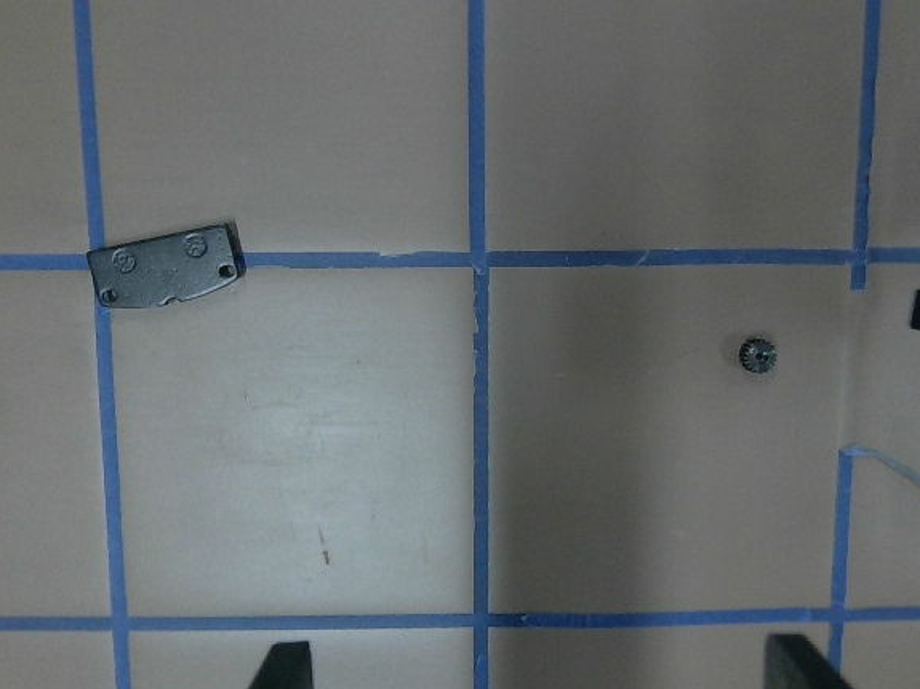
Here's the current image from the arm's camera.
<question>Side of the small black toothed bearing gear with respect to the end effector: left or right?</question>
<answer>right</answer>
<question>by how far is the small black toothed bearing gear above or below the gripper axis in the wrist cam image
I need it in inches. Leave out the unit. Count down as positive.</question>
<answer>-1.6</answer>
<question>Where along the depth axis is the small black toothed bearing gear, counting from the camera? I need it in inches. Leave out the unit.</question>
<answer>18.7</answer>
